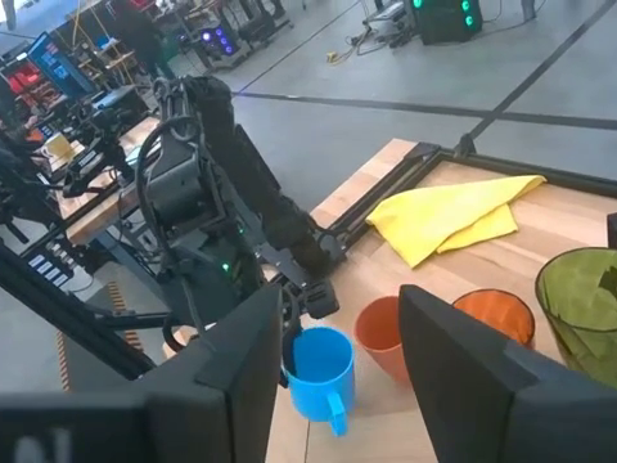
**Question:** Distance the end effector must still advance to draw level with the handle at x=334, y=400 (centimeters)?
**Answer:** 28.9cm.

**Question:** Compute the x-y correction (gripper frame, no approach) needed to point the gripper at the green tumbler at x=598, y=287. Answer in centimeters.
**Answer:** 25.9cm to the right, 13.1cm down.

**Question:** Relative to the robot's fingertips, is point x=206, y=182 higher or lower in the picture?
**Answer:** Higher.

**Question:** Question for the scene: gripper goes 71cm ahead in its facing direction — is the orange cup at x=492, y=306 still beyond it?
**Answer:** No.

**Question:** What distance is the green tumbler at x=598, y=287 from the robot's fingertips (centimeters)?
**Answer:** 38.5cm.

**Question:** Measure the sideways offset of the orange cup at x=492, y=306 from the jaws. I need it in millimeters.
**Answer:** 187mm to the right.

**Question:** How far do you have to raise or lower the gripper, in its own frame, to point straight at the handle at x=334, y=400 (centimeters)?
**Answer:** 29.5cm down.

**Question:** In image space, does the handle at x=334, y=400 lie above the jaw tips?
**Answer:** No.

